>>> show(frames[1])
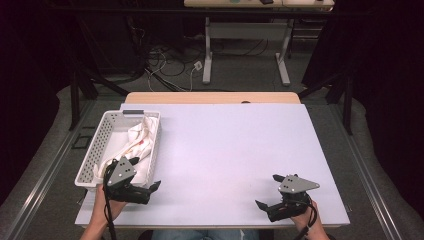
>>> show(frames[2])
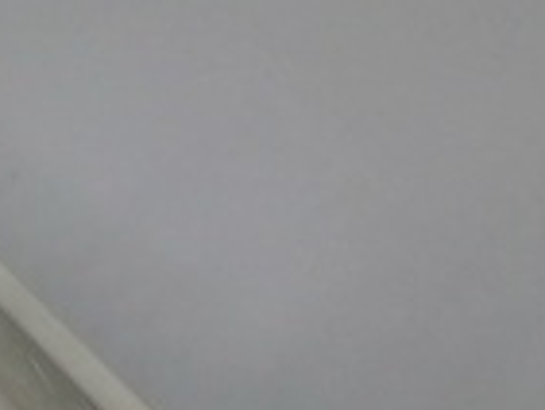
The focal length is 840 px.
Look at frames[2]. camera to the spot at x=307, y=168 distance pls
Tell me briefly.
Around 26.3 centimetres.
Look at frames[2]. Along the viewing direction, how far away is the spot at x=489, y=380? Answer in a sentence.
Its depth is about 21.4 centimetres.
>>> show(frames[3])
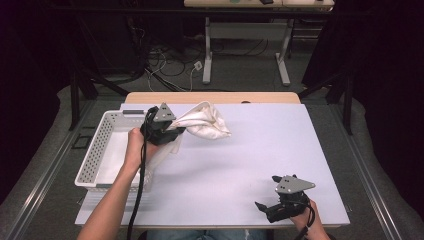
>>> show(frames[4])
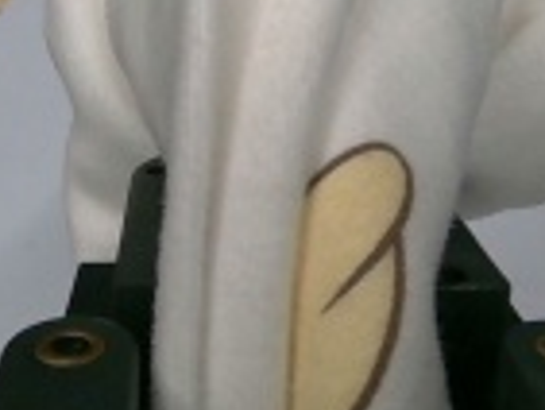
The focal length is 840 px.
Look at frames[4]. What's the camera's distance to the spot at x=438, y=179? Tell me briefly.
About 8.1 centimetres.
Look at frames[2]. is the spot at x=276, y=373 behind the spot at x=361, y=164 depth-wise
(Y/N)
N
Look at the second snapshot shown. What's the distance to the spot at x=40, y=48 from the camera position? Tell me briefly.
31.0 centimetres from the camera.
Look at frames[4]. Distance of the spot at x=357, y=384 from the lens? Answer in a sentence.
That's 7.3 centimetres.
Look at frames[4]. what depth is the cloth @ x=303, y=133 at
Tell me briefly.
Maybe 7.6 centimetres.
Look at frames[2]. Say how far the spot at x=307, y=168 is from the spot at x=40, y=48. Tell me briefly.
Looks like 11.8 centimetres.
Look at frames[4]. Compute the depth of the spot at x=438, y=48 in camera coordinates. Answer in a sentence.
It's 8.4 centimetres away.
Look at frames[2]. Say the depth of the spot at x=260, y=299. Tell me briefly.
Roughly 23.4 centimetres.
